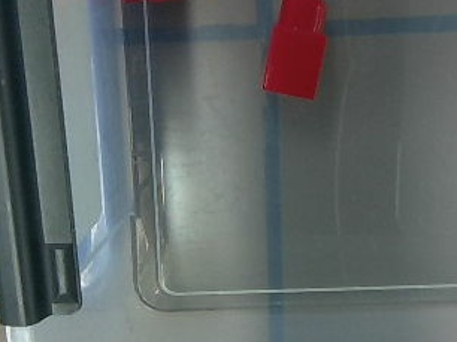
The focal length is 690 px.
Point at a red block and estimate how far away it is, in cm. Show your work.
Location: (296, 51)
Endpoints: (272, 39), (325, 50)
Size in the image = sqrt((325 - 272)**2 + (50 - 39)**2) = 54 px
Physical size ~ 3.0 cm
Distance = focal length * physical size / size in the image = 690 * 3.0 / 54 = 38.3 cm
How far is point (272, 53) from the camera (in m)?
0.387
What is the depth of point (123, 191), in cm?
43.4
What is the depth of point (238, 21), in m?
0.419
